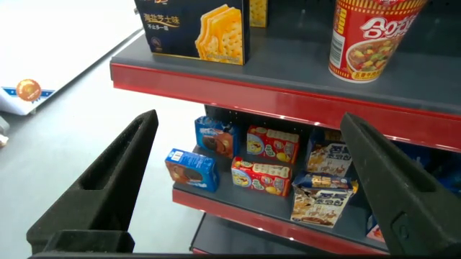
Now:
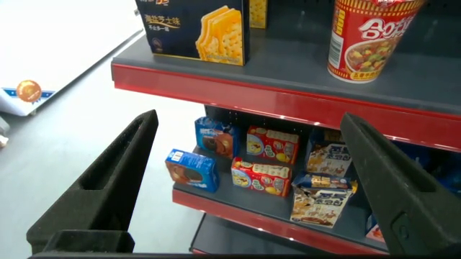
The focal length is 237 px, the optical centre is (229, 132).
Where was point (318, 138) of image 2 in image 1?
[319, 138]
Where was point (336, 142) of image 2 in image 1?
[336, 142]
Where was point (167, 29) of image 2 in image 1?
[166, 28]
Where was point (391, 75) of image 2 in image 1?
[393, 75]
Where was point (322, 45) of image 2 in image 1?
[323, 44]
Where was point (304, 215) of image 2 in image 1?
[304, 215]
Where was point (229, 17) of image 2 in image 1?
[229, 16]
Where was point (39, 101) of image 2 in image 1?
[39, 100]
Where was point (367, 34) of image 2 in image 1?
[369, 33]
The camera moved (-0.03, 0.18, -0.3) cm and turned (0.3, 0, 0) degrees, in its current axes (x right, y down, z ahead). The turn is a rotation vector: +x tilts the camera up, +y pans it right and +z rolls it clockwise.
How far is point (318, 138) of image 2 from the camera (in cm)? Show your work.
Match in image 1: (319, 138)
Lens distortion: small
Without the rotation = (319, 138) rotated by (-0.3, 0, 0) degrees = (319, 139)
Disparity in x = 319 - 318 = 1 px, too small to triangulate
Estimated depth ≈ 57.8 cm
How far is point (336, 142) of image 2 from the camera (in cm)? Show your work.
Match in image 1: (336, 142)
Lens distortion: small
Without the rotation = (336, 142) rotated by (-0.3, 0, 0) degrees = (336, 143)
Disparity in y = 143 - 142 = 1 px, too small to triangulate
Estimated depth ≈ 55.7 cm
